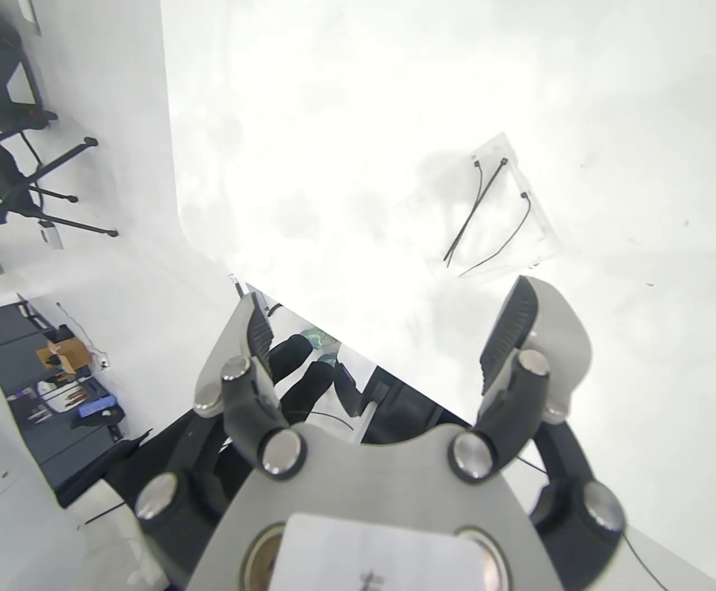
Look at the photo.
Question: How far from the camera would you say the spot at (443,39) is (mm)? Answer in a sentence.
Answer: The spot at (443,39) has a depth from the camera of 185 mm.

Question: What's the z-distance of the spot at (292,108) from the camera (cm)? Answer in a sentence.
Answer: The estimated depth of the spot at (292,108) from the camera is 25.1 cm.

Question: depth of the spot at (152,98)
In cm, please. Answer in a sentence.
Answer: Measured from the camera, the spot at (152,98) is 128.0 cm away.

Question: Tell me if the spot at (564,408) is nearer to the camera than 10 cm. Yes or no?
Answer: yes

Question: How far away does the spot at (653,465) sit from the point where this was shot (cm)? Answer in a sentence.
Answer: The spot at (653,465) appears at a camera distance of 22.9 cm.

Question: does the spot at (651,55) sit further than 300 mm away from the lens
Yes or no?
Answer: no

